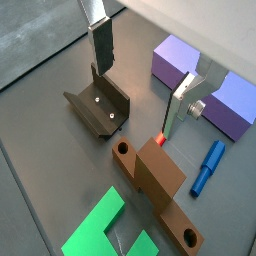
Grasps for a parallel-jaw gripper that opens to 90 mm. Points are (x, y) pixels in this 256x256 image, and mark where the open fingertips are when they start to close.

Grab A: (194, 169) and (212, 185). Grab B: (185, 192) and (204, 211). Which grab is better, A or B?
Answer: A

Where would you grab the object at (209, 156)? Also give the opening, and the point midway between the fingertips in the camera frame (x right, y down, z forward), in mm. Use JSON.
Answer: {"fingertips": [[196, 159], [217, 179]], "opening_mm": 45, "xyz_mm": [157, 60, 299]}

